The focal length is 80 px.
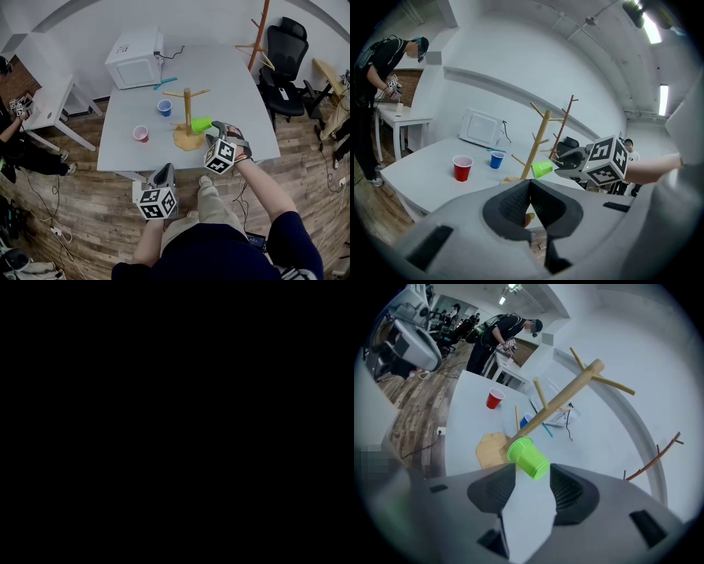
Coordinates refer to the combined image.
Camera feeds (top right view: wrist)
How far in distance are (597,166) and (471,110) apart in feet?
2.336

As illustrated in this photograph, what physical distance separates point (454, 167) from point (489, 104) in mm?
1065

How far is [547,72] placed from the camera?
104.9cm

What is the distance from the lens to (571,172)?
20.0cm

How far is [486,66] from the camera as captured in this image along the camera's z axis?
81.3cm

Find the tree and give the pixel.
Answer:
[539,143]

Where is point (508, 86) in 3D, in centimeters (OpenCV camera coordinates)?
(-28.0, -73.5, 103.5)

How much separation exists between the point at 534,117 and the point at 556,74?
32.00 inches

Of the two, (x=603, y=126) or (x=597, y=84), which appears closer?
(x=597, y=84)

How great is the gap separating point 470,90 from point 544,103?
1132mm

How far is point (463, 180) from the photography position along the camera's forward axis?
0.773 ft

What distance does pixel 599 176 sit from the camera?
0.410 ft

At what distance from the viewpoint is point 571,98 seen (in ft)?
3.556

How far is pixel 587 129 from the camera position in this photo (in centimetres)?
158.7

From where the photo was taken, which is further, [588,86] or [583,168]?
[588,86]

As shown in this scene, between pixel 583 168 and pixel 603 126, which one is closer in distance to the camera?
pixel 583 168

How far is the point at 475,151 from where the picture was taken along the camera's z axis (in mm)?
487

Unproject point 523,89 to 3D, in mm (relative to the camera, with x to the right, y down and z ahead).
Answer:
(-69, -665, 1014)
